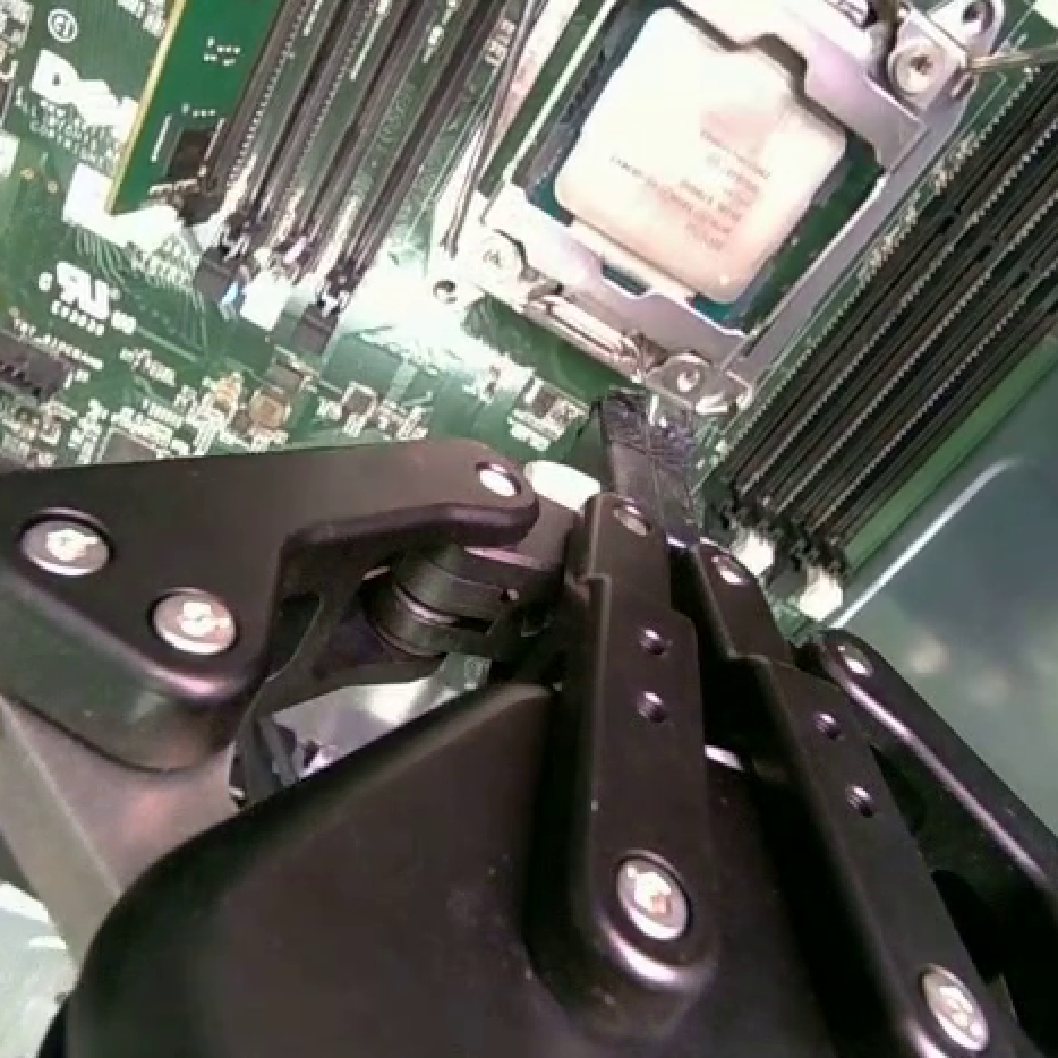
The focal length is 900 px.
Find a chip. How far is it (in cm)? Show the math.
Pixel: (698, 164)
Edge pixels: (597, 102), (794, 228)
Size in pixels = √((794 − 597)² + (228 − 102)²) = 234 px
True size ≈ 4.4 cm
Depth = focal length × true size / size in pixels = 900 × 4.4 / 234 = 16.9 cm
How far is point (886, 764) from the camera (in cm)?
10.8
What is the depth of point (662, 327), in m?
0.184
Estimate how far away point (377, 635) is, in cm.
11.0
